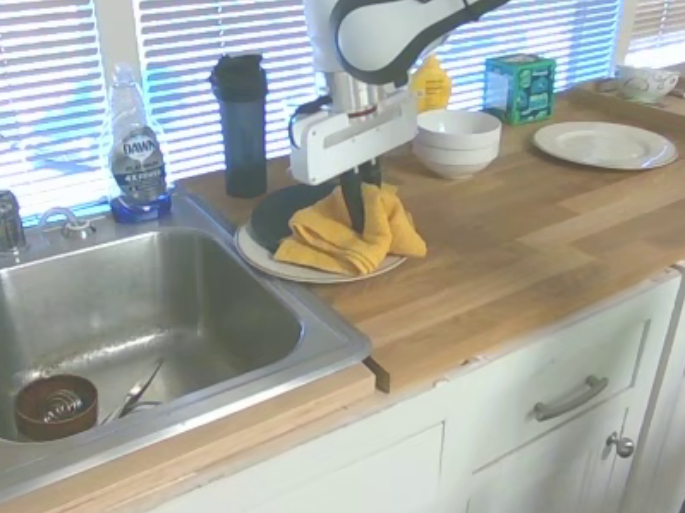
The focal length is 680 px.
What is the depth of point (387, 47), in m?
0.673
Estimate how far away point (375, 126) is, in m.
0.872
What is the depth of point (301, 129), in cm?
81.1
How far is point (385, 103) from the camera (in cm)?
86.4
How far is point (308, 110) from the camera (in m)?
0.812
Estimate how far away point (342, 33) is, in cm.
69.1
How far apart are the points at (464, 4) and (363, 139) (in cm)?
25.7
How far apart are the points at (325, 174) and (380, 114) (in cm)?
11.6
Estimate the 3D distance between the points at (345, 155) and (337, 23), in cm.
19.7
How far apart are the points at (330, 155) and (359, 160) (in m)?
0.053
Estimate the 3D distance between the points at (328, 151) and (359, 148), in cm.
5.3
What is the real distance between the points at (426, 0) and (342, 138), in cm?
23.3
